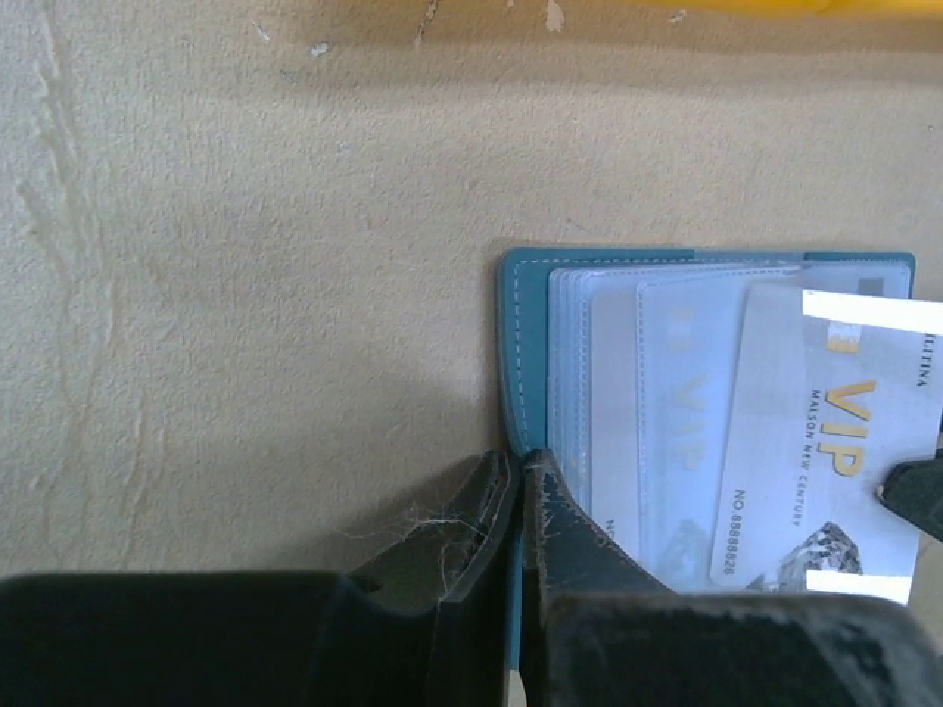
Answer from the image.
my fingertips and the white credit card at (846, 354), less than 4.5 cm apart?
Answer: No
